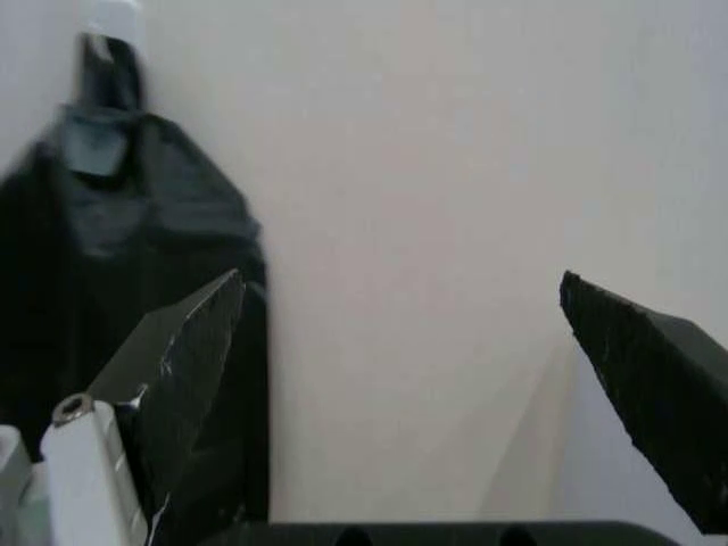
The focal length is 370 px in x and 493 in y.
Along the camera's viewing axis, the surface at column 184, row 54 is 38.3 cm out.
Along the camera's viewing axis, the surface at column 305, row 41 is 38.7 cm out.
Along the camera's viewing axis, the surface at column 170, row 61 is 38.4 cm out.
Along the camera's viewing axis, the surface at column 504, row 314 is 45.8 cm out.
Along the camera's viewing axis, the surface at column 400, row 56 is 39.6 cm out.
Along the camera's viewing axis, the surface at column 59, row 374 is 40.1 cm out.
